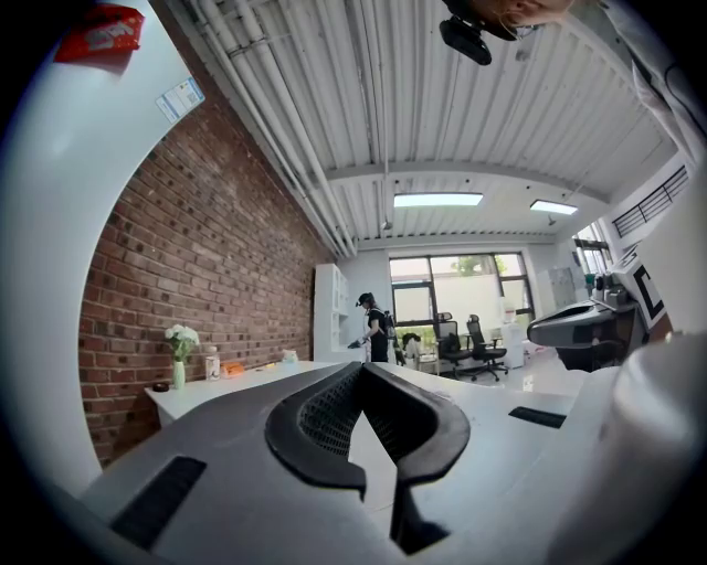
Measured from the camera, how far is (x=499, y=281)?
3224 mm

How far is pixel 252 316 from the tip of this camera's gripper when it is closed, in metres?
1.29

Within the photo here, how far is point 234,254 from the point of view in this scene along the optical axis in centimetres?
97.4

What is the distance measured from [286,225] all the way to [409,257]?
108.01 inches

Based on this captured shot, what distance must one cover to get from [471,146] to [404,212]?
1422 millimetres

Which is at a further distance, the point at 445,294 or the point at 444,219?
the point at 445,294

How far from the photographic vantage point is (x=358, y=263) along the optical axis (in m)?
3.43

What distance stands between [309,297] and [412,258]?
8.108ft

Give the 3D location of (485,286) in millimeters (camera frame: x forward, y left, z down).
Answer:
(3266, -2894, 99)

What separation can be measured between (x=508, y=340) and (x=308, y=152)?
13.759 feet

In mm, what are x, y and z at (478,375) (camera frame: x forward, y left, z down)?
(2340, -2127, 1651)

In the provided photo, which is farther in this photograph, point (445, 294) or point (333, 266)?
point (445, 294)

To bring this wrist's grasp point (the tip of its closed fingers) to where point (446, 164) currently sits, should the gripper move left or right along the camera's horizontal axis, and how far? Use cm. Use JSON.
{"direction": "right", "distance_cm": 104.5}

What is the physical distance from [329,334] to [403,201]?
1873 mm

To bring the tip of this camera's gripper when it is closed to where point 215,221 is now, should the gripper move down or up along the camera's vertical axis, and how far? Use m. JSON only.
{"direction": "up", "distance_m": 0.425}

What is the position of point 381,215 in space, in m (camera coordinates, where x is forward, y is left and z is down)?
(2.710, -0.407, -1.125)

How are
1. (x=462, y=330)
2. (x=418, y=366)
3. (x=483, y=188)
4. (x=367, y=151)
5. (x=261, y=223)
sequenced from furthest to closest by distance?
(x=462, y=330) > (x=418, y=366) > (x=483, y=188) > (x=367, y=151) > (x=261, y=223)

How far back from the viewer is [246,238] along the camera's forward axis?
3.571 feet

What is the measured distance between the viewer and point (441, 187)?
2.08 meters

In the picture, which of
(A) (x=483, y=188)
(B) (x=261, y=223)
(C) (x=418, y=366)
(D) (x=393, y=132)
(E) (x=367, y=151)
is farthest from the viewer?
(C) (x=418, y=366)

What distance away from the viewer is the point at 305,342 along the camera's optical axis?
1897 mm

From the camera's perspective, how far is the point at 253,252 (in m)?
1.17

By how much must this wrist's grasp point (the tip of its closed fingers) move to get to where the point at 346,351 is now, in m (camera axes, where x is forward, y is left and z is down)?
(1.809, 0.143, 0.781)

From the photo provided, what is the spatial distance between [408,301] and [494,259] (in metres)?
2.43

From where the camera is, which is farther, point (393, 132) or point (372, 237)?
point (372, 237)

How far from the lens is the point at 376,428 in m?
0.08

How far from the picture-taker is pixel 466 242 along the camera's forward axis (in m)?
3.20
